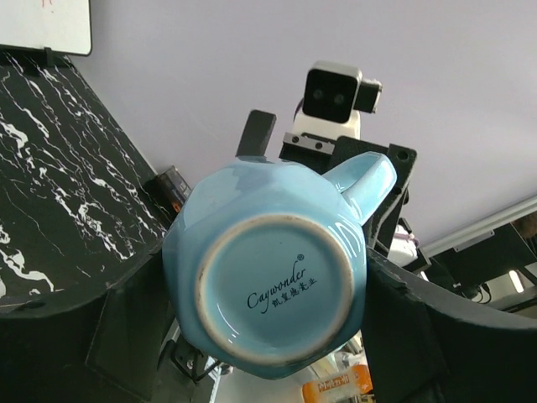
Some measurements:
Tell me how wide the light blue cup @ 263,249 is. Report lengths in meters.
about 0.063 meters
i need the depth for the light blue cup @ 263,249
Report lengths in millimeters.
about 95 millimeters
